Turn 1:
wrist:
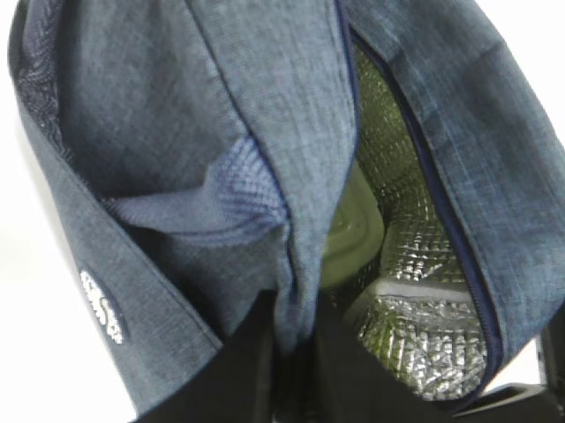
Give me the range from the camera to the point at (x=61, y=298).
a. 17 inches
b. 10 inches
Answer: b
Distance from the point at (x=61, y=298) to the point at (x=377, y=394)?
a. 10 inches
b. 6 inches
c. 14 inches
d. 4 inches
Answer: a
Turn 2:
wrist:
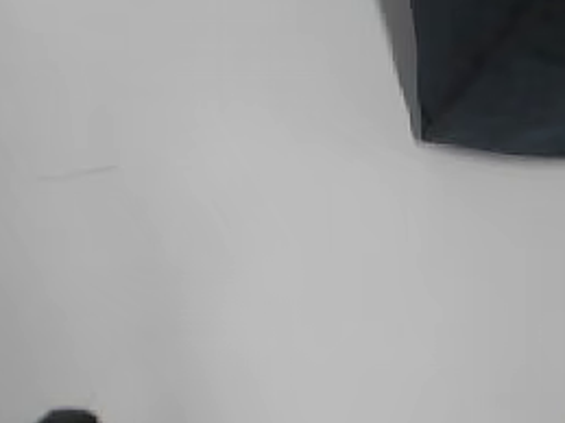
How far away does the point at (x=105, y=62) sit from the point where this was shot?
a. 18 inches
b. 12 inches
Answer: a
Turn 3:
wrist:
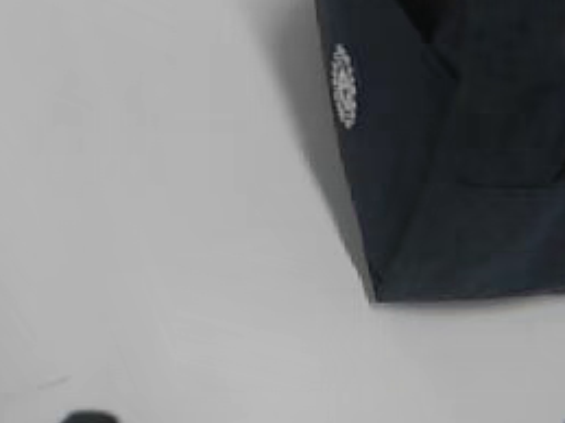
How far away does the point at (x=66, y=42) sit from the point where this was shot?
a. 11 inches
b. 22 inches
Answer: b
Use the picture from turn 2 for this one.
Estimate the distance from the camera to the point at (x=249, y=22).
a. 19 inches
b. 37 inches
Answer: a
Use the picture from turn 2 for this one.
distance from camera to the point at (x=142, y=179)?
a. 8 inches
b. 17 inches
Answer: b
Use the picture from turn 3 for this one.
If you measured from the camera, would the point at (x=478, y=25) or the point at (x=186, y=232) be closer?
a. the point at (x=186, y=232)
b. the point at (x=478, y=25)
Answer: b
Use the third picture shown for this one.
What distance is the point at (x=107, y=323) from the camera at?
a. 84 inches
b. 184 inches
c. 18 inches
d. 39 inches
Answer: c
